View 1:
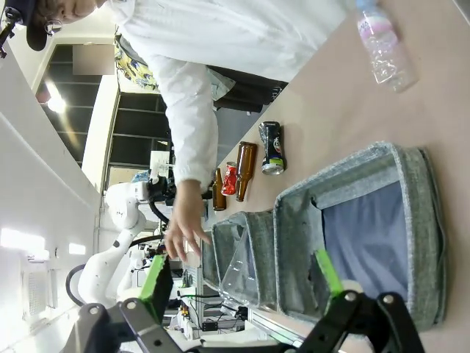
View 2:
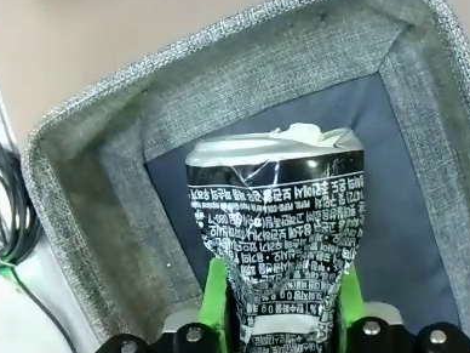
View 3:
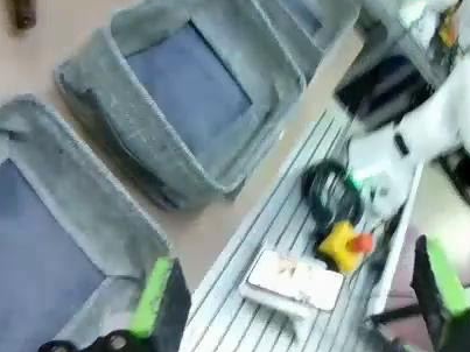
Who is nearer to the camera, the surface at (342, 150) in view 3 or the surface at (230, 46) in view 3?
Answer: That would be the surface at (230, 46) in view 3.
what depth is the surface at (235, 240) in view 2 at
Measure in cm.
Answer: About 11.6 cm.
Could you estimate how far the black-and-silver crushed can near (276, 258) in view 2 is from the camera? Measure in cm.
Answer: It's about 11.4 cm away.
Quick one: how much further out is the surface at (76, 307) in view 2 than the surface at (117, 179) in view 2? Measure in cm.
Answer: Just about 21.8 cm.
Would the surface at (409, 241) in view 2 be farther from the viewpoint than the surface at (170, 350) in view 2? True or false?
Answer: True.
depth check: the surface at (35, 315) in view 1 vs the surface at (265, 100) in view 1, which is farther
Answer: The surface at (35, 315) in view 1 is further away.
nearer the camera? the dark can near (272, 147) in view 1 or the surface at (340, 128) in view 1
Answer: The nearer one is the surface at (340, 128) in view 1.
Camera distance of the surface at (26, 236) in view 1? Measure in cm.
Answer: Roughly 217.8 cm.
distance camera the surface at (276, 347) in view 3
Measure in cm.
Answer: Close to 67.3 cm.
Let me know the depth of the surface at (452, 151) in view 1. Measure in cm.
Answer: Roughly 23.2 cm.
